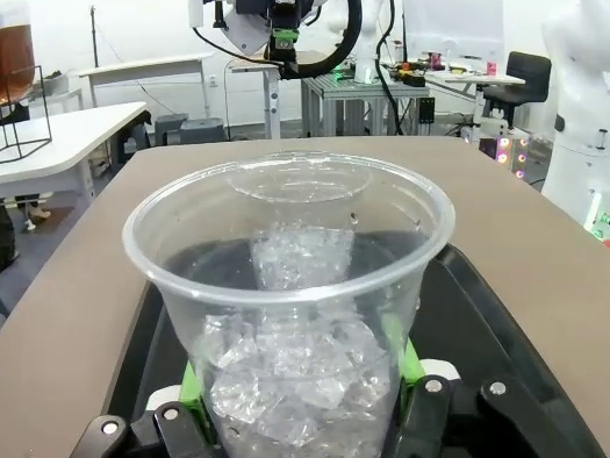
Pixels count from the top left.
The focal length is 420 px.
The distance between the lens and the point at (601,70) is 507 millimetres.
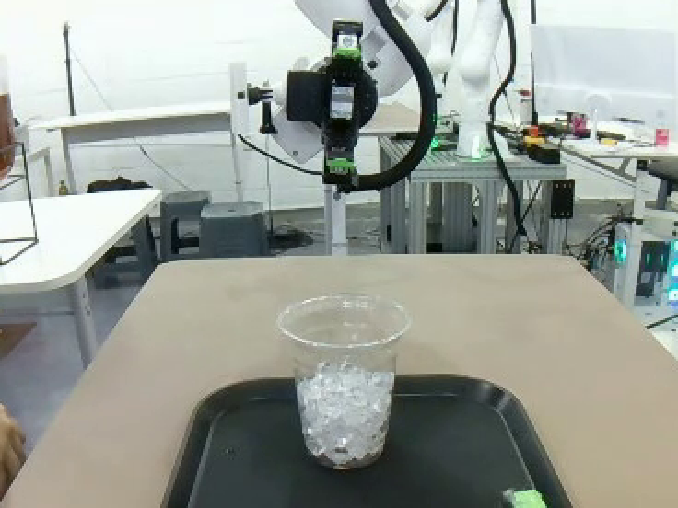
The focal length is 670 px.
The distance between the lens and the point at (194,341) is 674 millimetres.
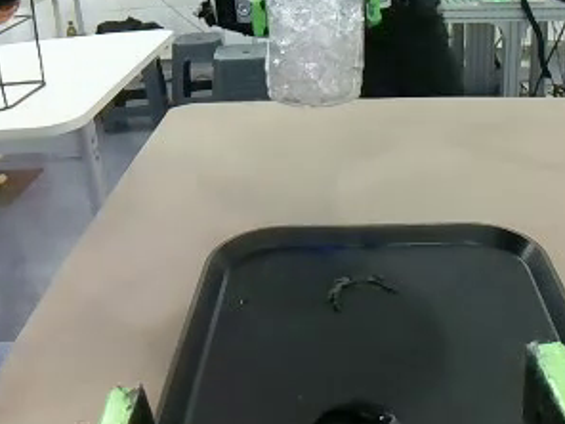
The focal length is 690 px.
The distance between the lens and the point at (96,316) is 504 millimetres.
